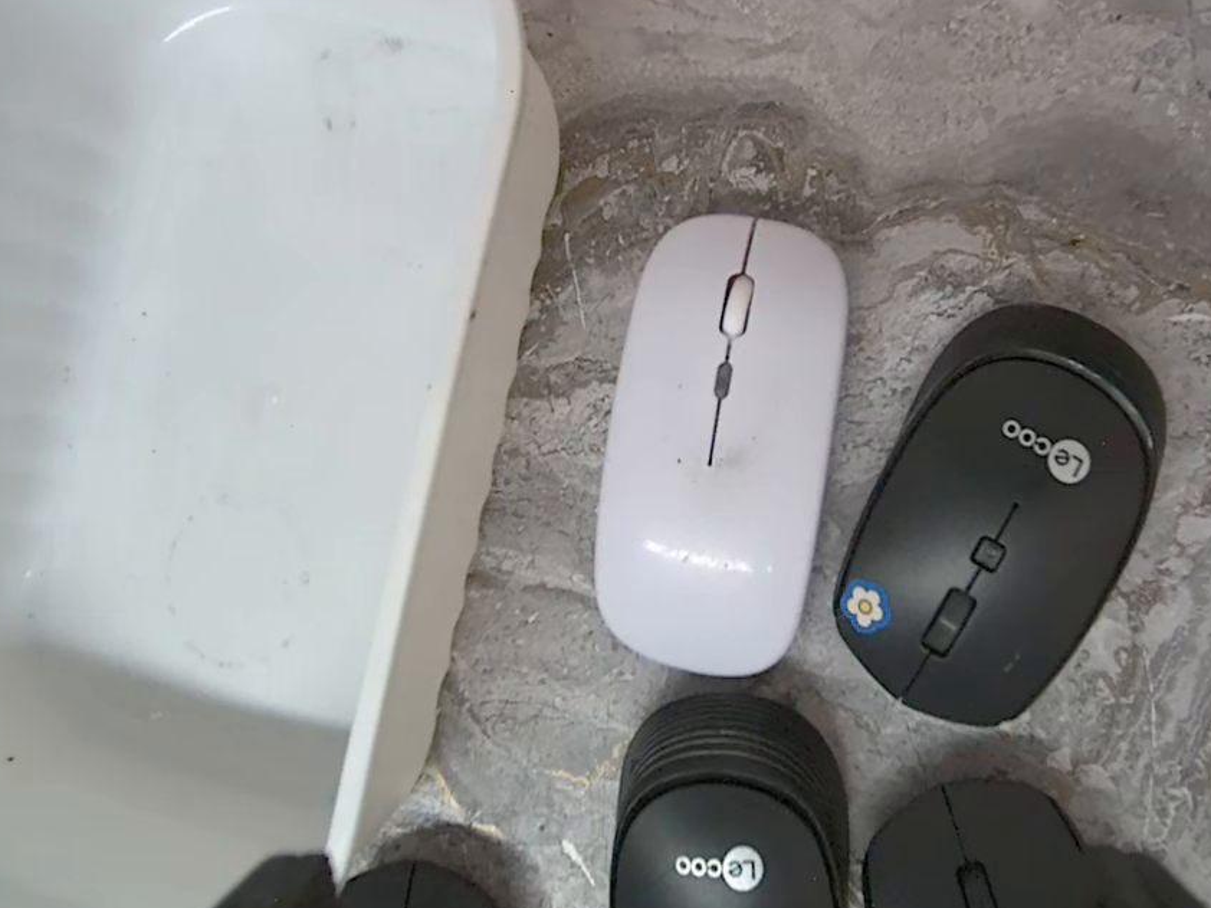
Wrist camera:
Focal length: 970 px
> Hauling the white mouse @ (735, 333) over to the big black mouse @ (975, 859), which side of the white mouse @ (735, 333) is the trailing side, left or right?
left
> With a gradient filter shading the upper part of the frame, which of the big black mouse @ (975, 859) or the white mouse @ (735, 333) receives heavier shading?
the white mouse
> If this photo were rotated 90 degrees counterclockwise, would the big black mouse @ (975, 859) be above or below the white mouse @ (735, 333)?
above
